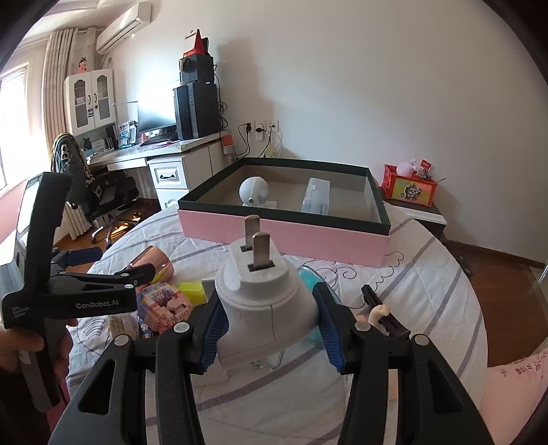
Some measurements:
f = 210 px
- For the point at (278, 230) and the point at (274, 359), which is farther from the camera? Reply in plain English.
- Probably the point at (278, 230).
- Where along the depth axis is the point at (247, 150), counting from the camera? (Unit: cm) Roughly is fine. Reply in plain English.
- About 142cm from the camera.
- From where the camera sits, does the point at (116, 264) lie nearer than the point at (293, 135)? (Y/N)
- Y
- Say how far the point at (247, 150) is from the point at (398, 183). (Unit: cm) Roughly is fine. Reply in plain English.
- 102cm
- Could you estimate how far the point at (398, 183) is from the camera? (Unit: cm) Roughly is fine. Reply in plain English.
- The point at (398, 183) sits about 104cm away.
- I want to know how far the point at (243, 55) is from the camera. (Unit: cm) Roughly is fine. Reply in plain English.
- Somewhere near 105cm.
- Calculate the distance from the point at (116, 264) to the point at (274, 359). (Unit: cm) Roughly is fine. Reply in plain English.
- It comes to 25cm.
